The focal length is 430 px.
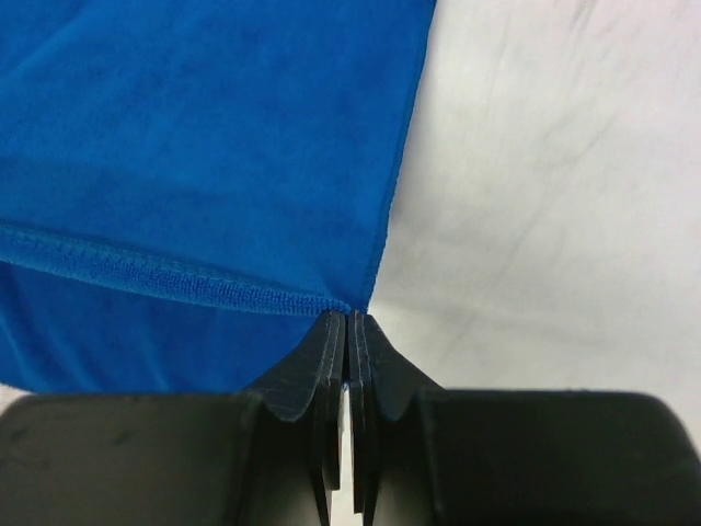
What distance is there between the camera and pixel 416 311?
27.6 cm

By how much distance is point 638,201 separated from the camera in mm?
257

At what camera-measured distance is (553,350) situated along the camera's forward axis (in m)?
0.27

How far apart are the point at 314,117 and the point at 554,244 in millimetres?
164

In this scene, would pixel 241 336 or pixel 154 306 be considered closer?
pixel 241 336

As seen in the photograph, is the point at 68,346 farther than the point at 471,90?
Yes

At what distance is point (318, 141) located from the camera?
0.25 metres

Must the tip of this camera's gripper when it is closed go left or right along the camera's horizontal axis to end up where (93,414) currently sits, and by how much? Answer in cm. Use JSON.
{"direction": "left", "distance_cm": 1.6}

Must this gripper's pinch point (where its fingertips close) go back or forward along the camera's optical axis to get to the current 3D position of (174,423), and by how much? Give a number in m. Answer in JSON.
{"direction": "back", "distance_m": 0.118}

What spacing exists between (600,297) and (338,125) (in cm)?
19.1

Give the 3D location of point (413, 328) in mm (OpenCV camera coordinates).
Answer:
(42, 43, 277)

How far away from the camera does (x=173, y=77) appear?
10.20 inches

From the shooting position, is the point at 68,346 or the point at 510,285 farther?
the point at 68,346

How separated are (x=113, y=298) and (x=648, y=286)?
34.3 centimetres

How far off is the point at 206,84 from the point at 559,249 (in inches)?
9.29

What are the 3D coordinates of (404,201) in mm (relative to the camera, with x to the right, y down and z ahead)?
(35, -38, 269)

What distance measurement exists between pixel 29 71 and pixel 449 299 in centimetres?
30.1

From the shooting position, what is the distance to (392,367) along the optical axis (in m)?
0.09

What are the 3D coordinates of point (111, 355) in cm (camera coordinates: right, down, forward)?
(-16.1, 6.4, 29.1)

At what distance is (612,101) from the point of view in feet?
0.83

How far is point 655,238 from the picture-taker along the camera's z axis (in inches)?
10.15

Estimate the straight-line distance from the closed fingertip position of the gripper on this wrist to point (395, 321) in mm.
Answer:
134

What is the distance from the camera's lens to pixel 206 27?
0.26 meters

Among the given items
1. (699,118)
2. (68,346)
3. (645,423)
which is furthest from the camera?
(68,346)

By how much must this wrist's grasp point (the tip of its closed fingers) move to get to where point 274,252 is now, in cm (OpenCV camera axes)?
(-3.7, -2.4, 8.3)

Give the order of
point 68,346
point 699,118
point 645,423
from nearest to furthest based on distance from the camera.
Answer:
point 645,423 → point 699,118 → point 68,346

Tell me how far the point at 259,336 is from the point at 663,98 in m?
0.27
